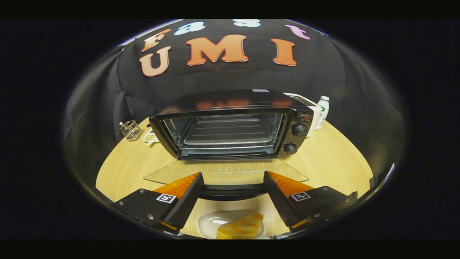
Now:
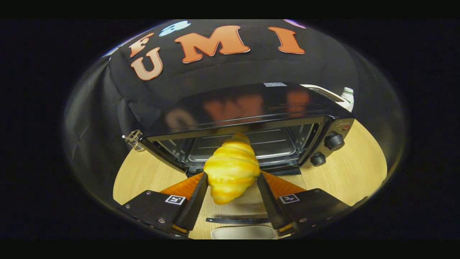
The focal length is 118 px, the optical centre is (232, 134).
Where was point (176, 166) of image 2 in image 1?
[172, 148]
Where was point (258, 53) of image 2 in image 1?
[253, 63]
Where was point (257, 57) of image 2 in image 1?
[252, 66]
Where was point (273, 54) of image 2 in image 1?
[266, 65]
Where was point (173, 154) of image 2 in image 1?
[172, 136]
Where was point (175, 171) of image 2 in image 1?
[167, 156]
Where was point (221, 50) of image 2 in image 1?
[223, 57]
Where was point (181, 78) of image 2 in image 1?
[181, 78]
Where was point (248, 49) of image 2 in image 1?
[247, 58]
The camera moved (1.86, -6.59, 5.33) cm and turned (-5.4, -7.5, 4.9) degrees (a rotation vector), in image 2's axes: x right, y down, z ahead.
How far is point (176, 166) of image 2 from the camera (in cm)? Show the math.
Same point in image 1: (172, 148)
Lens distortion: too large to triangulate
Depth ~ 26.4 cm
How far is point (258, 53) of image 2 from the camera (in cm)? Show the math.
Same point in image 1: (253, 63)
Lens distortion: too large to triangulate
Depth ~ 46.3 cm
